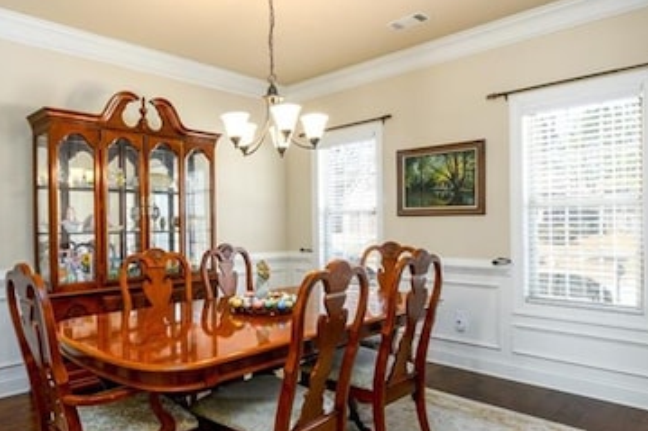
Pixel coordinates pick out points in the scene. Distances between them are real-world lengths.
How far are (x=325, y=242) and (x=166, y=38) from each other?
250 centimetres

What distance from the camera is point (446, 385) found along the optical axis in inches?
152

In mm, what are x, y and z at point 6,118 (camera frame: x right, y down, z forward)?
(-2264, -702, 3195)

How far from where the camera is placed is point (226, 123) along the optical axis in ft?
8.71

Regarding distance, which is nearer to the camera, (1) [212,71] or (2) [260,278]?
(2) [260,278]

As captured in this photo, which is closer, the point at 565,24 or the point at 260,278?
the point at 260,278

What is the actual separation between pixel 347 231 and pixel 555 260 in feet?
5.84

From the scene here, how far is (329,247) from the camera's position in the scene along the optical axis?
520cm

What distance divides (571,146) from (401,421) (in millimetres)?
2273

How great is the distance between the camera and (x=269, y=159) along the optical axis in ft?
17.7

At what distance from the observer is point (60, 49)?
11.6ft

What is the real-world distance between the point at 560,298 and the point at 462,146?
1.34m

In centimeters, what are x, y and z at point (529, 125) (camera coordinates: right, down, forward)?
(147, -66, 409)

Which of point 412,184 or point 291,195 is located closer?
point 412,184

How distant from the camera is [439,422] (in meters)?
3.13

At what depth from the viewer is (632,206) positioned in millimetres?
3723

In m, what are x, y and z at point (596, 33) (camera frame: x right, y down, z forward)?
(1.78, -1.22, 3.83)

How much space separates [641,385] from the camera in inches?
144

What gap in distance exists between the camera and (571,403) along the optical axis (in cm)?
364

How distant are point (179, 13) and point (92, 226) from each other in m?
1.65

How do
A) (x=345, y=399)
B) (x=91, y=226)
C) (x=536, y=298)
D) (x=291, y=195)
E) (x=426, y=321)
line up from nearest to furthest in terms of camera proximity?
(x=345, y=399) < (x=426, y=321) < (x=91, y=226) < (x=536, y=298) < (x=291, y=195)

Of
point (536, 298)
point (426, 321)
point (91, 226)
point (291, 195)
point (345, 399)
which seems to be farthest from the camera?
point (291, 195)

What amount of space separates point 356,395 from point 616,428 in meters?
1.76
